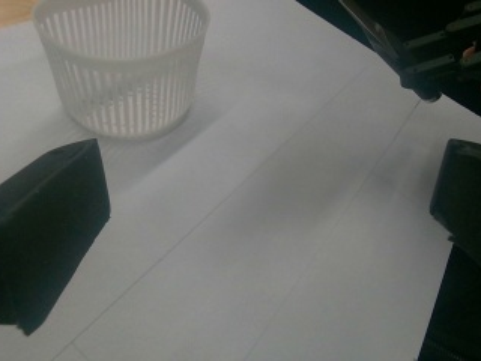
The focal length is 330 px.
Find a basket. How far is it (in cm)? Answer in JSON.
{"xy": [122, 68], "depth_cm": 22.8}
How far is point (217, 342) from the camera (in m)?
0.225
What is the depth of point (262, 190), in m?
0.310
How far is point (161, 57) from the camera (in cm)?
23.8
